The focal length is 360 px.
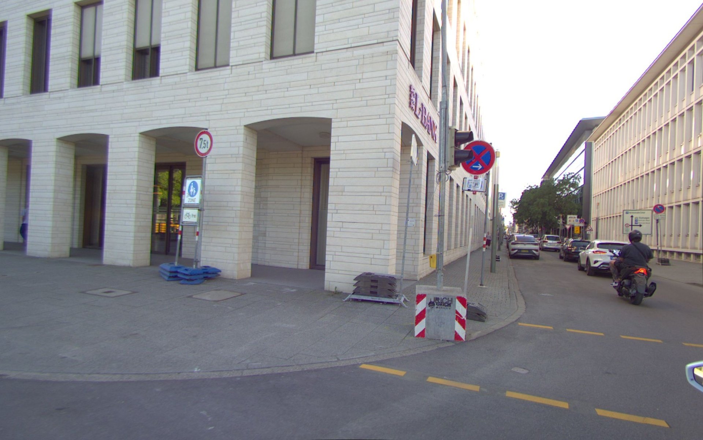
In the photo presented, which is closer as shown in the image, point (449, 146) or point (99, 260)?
point (449, 146)

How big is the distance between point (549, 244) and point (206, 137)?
123 feet

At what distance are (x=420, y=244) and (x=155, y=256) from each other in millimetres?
9269

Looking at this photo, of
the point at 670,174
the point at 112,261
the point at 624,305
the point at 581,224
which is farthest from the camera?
the point at 581,224

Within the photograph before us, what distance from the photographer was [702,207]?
912 inches

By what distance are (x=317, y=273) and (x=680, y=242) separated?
2877 centimetres

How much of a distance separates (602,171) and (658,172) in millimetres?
18390

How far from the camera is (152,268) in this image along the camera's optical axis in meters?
9.71

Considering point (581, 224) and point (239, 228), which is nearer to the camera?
point (239, 228)

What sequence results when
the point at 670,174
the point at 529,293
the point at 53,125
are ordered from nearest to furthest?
1. the point at 529,293
2. the point at 53,125
3. the point at 670,174

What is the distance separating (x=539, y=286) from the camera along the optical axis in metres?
10.5

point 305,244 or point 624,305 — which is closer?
point 624,305

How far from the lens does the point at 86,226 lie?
15477 millimetres

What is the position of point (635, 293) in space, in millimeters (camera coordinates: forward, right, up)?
(8109, 6316, -1540)

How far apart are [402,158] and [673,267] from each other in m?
18.1

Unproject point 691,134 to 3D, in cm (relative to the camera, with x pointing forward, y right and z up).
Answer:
(2452, 2296, 573)

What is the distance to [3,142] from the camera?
505 inches

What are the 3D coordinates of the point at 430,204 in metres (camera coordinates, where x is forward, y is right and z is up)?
(11.78, 2.48, 0.59)

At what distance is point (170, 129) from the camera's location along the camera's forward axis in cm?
1018

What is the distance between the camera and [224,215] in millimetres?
8914

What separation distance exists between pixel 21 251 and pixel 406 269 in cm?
1333

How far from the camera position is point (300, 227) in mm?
11445

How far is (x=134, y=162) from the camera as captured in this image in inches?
397
